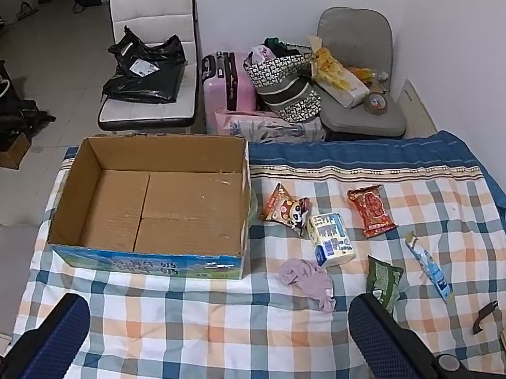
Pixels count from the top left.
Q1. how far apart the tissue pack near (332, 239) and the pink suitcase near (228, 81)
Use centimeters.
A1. 90.0

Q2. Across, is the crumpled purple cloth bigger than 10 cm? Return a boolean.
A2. False

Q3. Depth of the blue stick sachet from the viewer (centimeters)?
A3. 50.6

